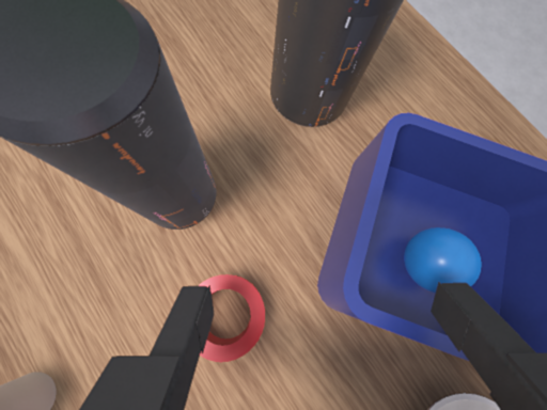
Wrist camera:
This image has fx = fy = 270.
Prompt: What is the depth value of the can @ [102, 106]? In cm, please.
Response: 6.8 centimeters

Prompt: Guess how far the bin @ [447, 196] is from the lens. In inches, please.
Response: 8.4 inches

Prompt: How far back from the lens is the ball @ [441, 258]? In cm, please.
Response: 15.9 centimeters

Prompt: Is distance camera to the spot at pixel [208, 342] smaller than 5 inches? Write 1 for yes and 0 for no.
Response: 0

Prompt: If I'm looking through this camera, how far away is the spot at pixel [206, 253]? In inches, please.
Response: 7.5 inches

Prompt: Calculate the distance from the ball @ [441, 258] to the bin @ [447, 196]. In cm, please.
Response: 7.6 centimeters

